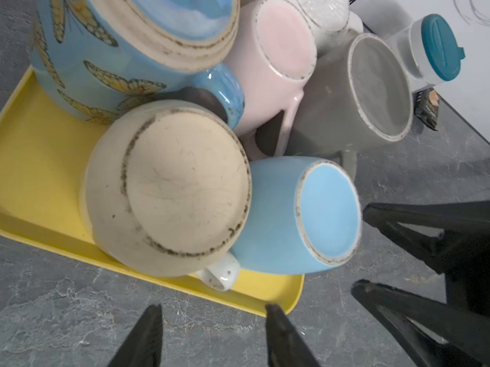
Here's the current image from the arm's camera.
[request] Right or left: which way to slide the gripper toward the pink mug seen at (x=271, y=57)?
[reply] right
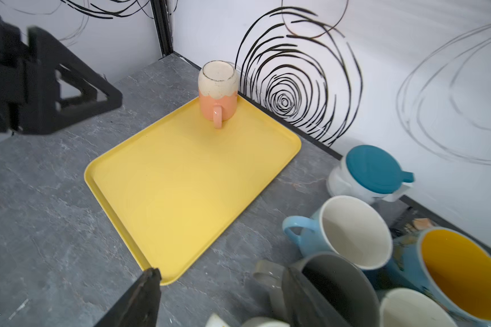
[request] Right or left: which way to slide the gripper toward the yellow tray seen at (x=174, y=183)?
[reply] left
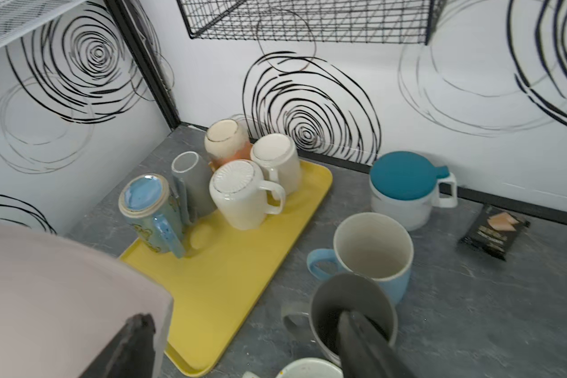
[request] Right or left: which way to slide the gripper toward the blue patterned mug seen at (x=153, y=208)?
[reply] left
